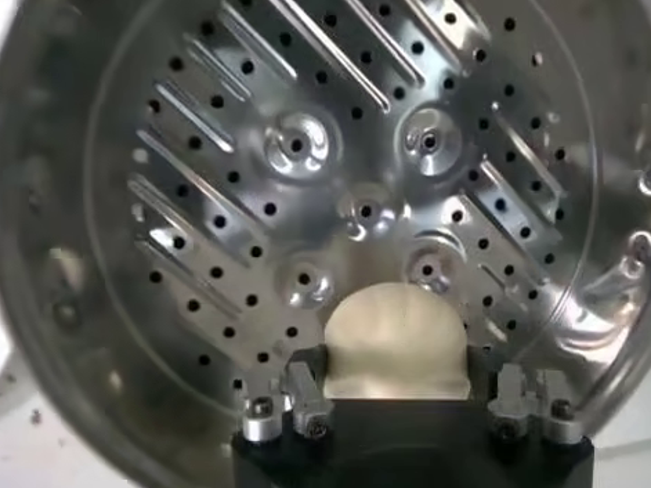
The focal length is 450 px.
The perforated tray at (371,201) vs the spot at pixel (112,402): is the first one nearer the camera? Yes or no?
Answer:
no
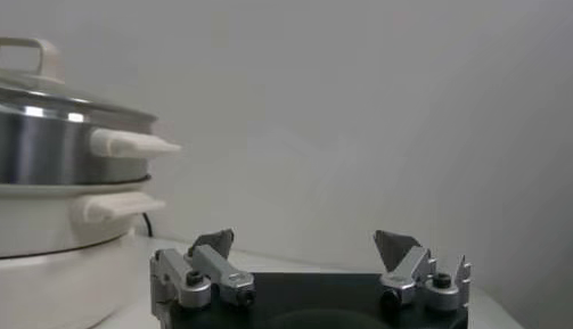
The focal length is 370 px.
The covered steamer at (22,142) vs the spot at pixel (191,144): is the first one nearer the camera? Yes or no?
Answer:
yes
